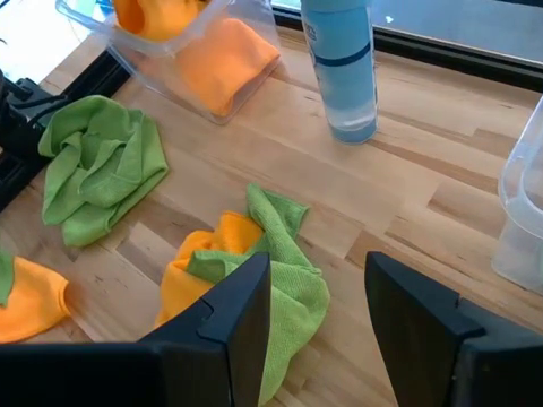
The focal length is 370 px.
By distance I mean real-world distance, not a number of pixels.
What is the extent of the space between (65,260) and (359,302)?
370 millimetres

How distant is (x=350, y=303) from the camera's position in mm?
350

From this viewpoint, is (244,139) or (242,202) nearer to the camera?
(242,202)

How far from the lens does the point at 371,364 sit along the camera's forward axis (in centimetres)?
32.1

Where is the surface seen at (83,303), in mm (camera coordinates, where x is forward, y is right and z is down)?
(439, -221, 118)

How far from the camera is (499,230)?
13.40 inches

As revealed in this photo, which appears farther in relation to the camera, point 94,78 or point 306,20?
point 94,78

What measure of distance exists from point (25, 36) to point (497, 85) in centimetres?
91.7

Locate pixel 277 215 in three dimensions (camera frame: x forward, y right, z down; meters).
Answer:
(0.374, 0.007, 0.012)

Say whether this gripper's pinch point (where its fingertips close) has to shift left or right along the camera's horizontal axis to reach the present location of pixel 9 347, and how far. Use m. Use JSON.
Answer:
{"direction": "left", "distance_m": 0.041}

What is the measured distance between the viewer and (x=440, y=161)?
390 millimetres

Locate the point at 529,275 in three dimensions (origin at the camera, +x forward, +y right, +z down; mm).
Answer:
(312, 229, 64)

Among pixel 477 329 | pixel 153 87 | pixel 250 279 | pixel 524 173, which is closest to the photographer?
pixel 477 329

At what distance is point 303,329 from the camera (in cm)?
29.7

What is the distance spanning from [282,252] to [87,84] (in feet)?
1.599

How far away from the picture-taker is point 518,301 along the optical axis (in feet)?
1.011

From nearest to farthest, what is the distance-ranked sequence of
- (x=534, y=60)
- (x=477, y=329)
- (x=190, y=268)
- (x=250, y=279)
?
1. (x=477, y=329)
2. (x=250, y=279)
3. (x=190, y=268)
4. (x=534, y=60)

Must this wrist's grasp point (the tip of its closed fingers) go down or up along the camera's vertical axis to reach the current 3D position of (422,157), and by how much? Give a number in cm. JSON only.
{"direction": "up", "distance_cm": 7.0}

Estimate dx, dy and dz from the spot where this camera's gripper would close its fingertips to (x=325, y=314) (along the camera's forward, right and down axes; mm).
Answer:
(244, 36, 89)

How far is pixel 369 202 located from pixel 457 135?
0.127 meters

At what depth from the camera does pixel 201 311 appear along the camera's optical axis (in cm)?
6.9

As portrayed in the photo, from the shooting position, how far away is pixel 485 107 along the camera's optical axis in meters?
0.403

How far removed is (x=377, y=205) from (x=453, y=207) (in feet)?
0.246

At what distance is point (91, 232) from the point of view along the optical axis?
45.9 cm

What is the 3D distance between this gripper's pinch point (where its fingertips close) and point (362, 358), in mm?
257

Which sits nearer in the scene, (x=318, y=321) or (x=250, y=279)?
(x=250, y=279)

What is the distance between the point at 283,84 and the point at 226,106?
8.6 cm
